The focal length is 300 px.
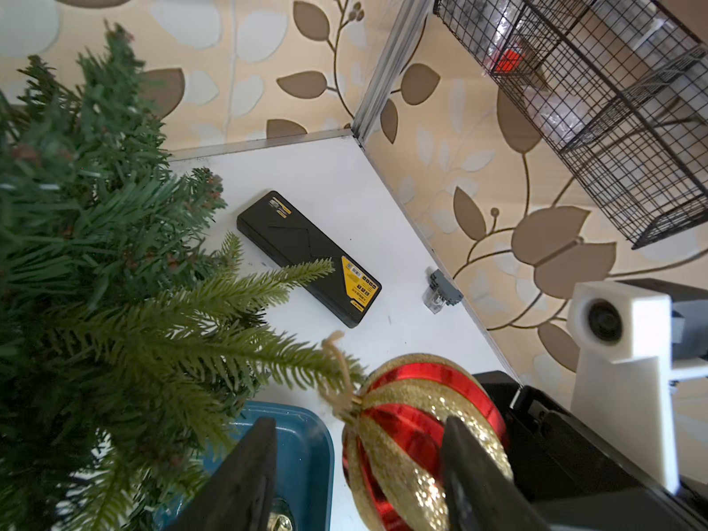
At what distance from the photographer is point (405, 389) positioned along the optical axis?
4.66 inches

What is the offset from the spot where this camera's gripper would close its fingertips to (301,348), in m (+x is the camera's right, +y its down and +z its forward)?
(-0.026, -0.015, 0.041)

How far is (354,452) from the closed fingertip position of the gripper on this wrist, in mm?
33

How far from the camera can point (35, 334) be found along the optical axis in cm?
12.9

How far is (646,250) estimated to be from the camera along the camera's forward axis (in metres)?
0.399

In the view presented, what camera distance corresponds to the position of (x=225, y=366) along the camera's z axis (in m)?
0.141

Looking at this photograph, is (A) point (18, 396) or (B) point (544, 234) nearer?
(A) point (18, 396)

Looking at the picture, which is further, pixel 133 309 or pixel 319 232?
pixel 319 232

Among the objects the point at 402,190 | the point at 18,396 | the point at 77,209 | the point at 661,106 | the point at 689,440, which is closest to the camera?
the point at 77,209

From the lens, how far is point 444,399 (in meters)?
0.116

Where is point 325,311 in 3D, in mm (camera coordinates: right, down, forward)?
(-45, 68, 472)

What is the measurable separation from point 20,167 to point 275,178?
1.617 feet

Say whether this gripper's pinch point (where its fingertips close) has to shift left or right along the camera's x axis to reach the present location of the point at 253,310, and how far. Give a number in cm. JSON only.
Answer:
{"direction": "left", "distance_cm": 5.8}

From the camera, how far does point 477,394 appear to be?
123 mm

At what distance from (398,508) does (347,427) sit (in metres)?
0.032

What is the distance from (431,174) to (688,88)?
0.377m

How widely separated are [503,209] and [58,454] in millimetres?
596

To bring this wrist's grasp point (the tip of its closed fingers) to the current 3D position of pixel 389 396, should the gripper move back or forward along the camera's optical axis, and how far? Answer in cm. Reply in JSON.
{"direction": "forward", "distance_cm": 2.1}

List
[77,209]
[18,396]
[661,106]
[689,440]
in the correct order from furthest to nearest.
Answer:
[689,440], [661,106], [18,396], [77,209]

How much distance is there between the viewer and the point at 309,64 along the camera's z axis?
52.2 cm

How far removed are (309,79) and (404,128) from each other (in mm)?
223

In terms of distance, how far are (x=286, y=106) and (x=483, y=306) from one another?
55.4 centimetres

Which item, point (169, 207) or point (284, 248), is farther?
point (284, 248)

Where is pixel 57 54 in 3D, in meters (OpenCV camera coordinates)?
(-0.342, -0.229, 0.349)

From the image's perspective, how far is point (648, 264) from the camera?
1.316 feet

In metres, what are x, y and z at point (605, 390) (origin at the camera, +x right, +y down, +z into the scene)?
(0.125, 0.058, 0.143)

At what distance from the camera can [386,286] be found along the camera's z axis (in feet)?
1.758
